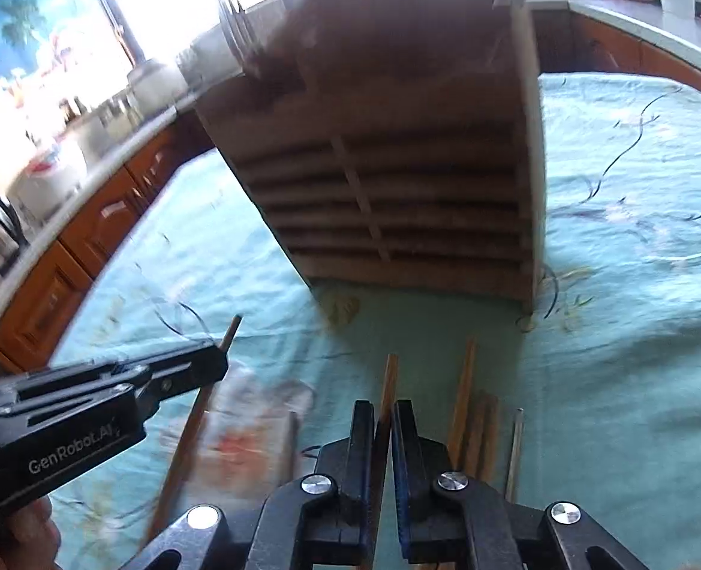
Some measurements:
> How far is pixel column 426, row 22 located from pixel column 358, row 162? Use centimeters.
~6 centimeters.
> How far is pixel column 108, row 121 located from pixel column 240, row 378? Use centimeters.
~179 centimeters.
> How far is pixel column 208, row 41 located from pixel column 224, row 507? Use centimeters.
~204 centimeters.
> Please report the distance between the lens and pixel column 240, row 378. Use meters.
~0.20 meters.
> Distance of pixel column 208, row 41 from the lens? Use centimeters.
~150 centimeters.
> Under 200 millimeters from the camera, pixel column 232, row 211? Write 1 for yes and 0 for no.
0
